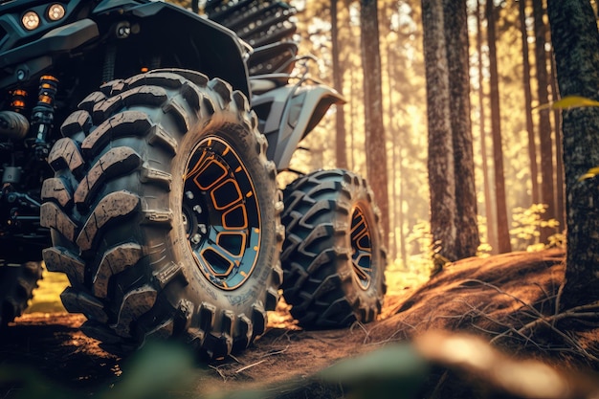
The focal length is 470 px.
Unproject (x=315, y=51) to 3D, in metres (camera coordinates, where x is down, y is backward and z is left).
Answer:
(-6.05, -19.28, -0.64)

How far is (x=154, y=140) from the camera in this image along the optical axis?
220 centimetres

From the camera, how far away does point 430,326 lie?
2.85 m

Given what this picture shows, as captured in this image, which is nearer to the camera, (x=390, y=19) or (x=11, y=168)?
(x=11, y=168)

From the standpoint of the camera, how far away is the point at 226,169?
298cm

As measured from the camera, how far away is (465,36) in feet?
27.3

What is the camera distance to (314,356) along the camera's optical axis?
2.82 m

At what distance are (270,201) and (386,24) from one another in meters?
19.8

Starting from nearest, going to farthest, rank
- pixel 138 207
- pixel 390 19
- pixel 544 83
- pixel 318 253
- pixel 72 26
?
pixel 138 207 < pixel 72 26 < pixel 318 253 < pixel 544 83 < pixel 390 19

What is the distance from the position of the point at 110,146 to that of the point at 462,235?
5847mm

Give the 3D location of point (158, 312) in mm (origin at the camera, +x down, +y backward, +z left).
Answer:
(509, -2131, 636)

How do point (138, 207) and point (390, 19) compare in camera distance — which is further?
point (390, 19)

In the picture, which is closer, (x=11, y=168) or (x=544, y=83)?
(x=11, y=168)

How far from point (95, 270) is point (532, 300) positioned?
266 cm

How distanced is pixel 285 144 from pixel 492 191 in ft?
155

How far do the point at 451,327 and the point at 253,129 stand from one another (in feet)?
5.69

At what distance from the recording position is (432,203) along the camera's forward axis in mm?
6984

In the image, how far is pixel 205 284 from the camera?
2395mm

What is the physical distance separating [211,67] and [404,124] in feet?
78.2

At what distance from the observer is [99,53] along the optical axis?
3035mm

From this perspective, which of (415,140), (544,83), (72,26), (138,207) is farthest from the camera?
(415,140)

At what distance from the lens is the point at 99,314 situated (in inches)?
82.9

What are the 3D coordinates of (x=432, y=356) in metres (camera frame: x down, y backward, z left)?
(0.67, -2.03, -0.57)
